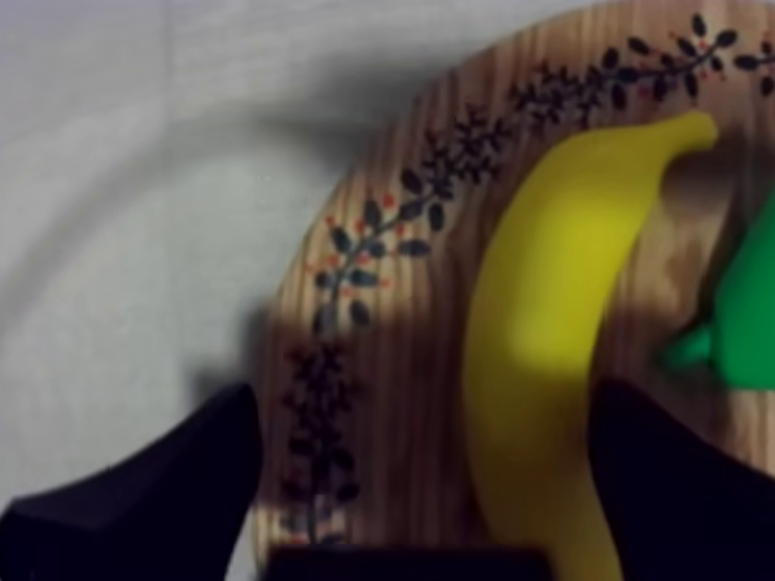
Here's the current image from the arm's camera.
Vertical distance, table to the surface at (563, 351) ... 3.6 cm
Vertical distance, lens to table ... 16.6 cm
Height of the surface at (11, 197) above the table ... 0.0 cm
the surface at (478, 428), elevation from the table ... 3.2 cm
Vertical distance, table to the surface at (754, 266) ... 2.8 cm
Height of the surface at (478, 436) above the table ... 3.2 cm
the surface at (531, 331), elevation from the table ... 3.6 cm
